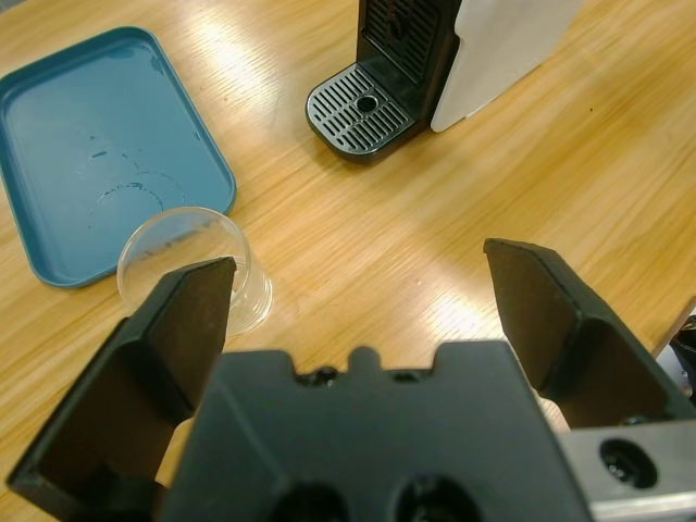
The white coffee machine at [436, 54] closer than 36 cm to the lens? yes
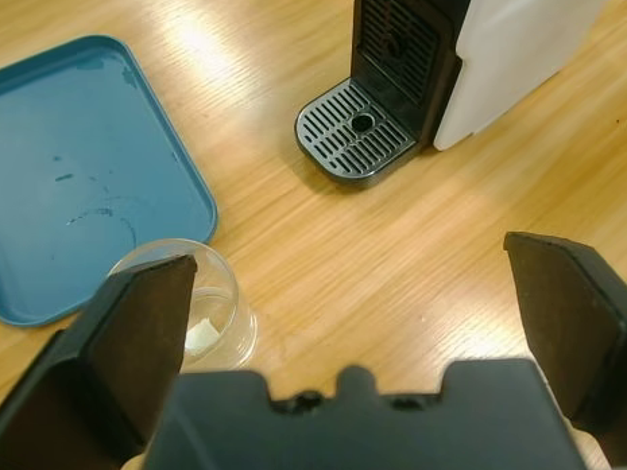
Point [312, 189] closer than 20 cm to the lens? no
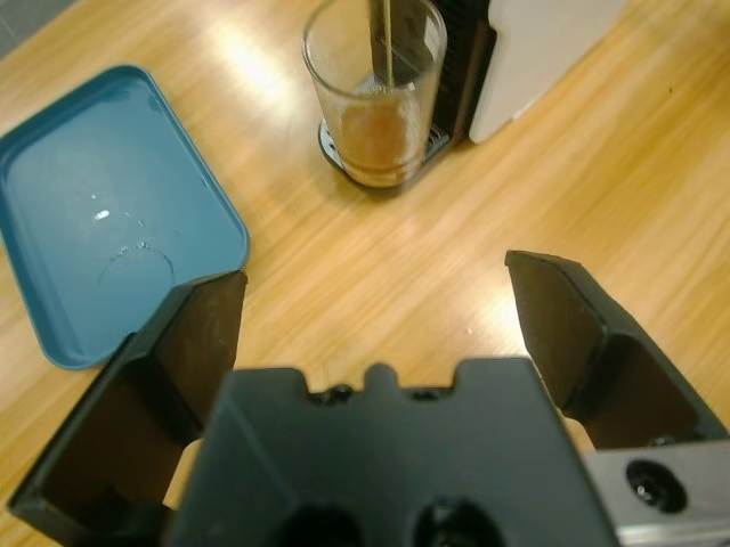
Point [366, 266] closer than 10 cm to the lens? no
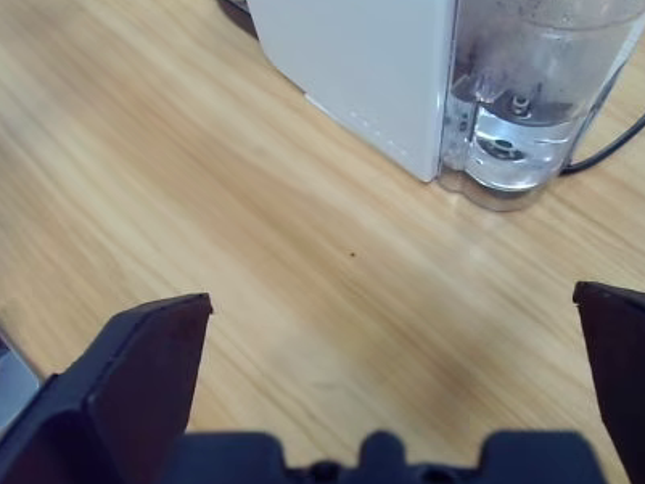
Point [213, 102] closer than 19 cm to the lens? no
